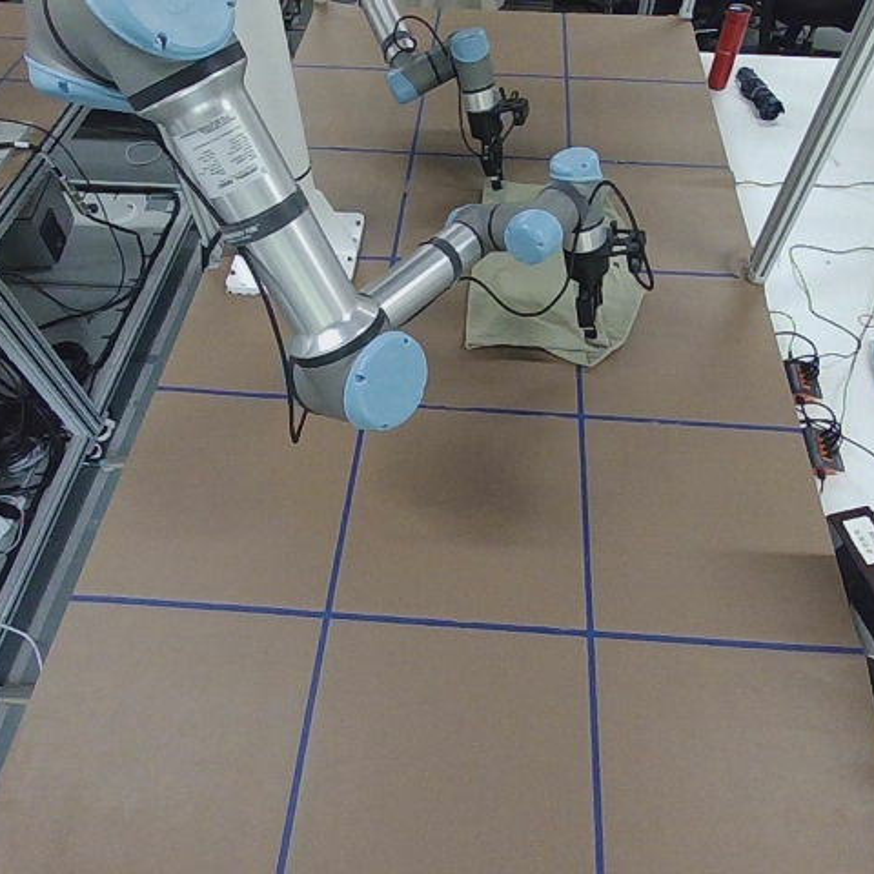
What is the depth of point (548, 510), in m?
1.13
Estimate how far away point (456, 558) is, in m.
1.08
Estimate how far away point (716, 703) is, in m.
0.95
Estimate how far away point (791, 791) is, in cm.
88.9
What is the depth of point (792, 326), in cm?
149.9
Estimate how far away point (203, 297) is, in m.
1.41
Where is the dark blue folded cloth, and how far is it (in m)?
(760, 93), 2.026 m
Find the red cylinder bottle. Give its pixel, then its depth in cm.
(734, 30), 195.2 cm
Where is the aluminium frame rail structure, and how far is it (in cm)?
(11, 354), 175.4 cm
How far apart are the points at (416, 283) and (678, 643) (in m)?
0.66
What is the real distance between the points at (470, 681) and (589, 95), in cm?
161.8
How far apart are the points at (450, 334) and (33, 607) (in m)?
1.45
